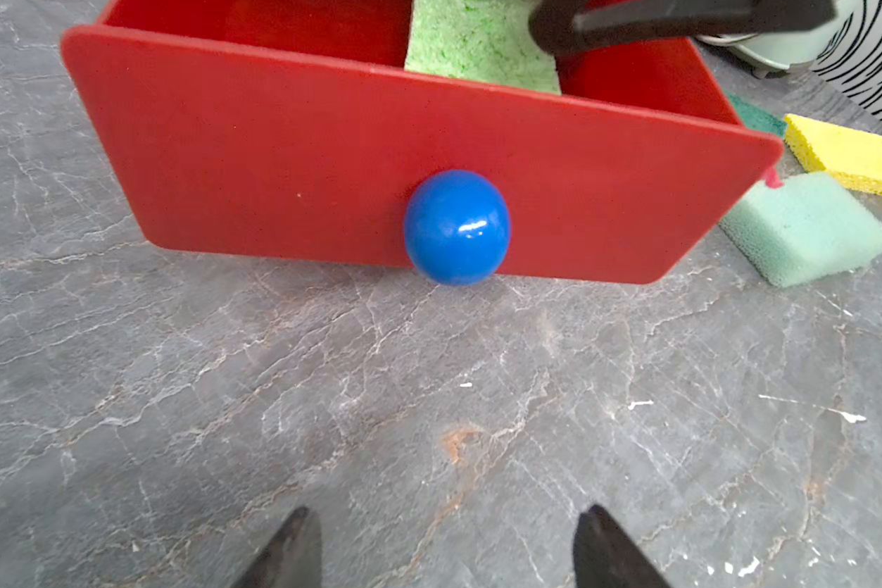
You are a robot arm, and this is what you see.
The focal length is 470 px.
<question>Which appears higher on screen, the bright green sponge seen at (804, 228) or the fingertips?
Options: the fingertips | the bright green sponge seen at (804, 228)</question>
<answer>the bright green sponge seen at (804, 228)</answer>
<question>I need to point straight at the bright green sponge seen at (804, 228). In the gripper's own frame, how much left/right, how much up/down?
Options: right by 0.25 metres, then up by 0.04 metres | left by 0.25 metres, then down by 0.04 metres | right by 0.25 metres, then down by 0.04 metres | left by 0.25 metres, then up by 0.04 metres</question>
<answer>right by 0.25 metres, then down by 0.04 metres</answer>
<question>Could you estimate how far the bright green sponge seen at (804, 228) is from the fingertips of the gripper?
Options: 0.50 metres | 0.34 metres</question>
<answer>0.34 metres</answer>
